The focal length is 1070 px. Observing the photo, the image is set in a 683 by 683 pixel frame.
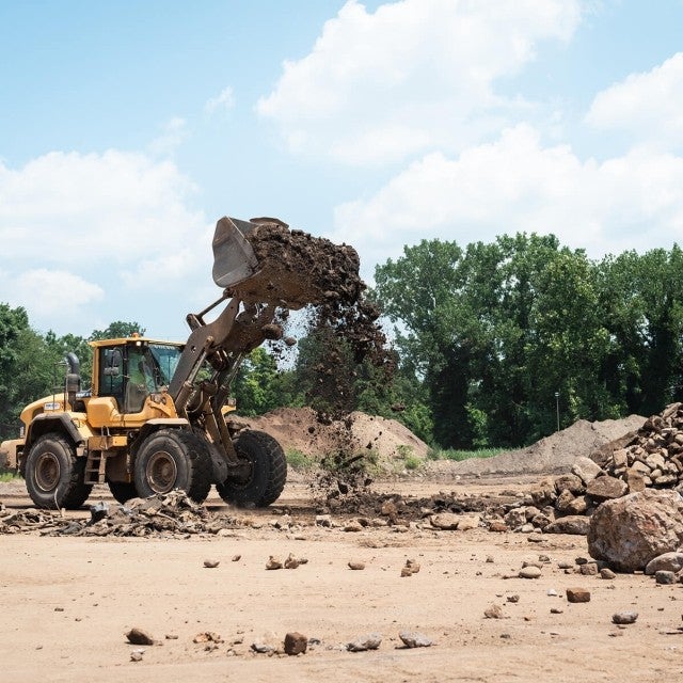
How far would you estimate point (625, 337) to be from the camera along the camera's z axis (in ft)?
184

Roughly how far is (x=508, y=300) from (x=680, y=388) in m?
16.5

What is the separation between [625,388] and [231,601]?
48767mm

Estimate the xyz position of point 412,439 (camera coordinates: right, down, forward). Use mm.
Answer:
(3397, 4674, 51344)

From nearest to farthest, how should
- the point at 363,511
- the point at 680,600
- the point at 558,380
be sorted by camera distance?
the point at 680,600, the point at 363,511, the point at 558,380

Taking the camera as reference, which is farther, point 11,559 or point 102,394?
point 102,394

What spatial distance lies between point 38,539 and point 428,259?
6199 centimetres

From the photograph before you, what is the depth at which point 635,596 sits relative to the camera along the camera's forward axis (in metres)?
9.26

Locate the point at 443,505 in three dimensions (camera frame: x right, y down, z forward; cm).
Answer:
(167, 268, 1755)

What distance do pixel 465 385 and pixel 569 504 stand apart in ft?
175

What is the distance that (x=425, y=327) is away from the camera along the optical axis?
7256 cm

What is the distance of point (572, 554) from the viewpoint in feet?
40.5

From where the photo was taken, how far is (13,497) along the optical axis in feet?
80.6

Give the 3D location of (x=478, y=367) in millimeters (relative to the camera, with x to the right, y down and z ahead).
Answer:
(8437, 1609, 66000)

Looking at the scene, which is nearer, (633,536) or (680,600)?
(680,600)

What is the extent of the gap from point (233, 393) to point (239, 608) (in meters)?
54.6

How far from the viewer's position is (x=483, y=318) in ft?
229

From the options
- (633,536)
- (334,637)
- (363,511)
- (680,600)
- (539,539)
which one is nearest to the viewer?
(334,637)

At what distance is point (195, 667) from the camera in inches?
262

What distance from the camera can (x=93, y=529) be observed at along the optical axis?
49.1 feet

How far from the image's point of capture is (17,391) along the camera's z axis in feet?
197

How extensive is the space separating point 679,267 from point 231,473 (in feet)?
145

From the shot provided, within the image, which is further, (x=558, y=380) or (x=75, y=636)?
(x=558, y=380)
